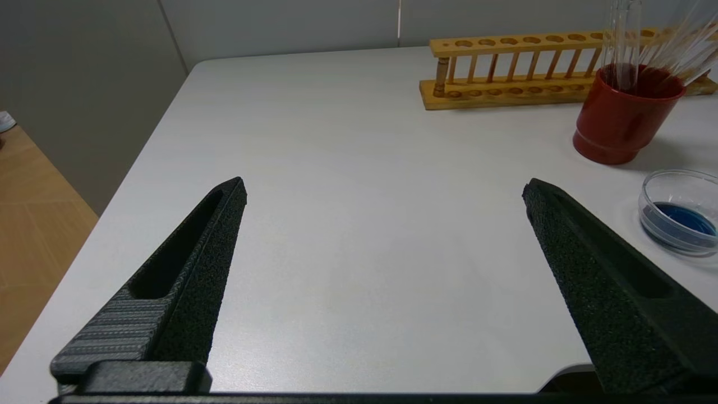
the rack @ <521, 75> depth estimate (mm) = 539
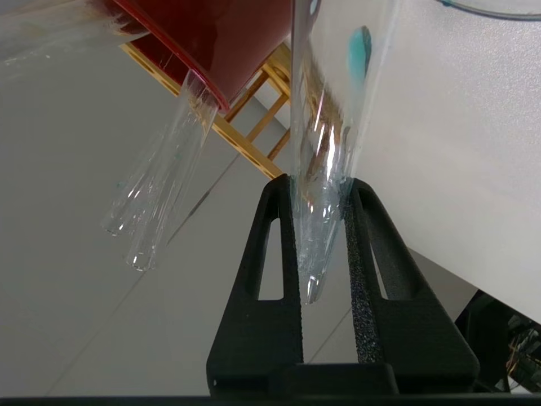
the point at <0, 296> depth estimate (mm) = 501
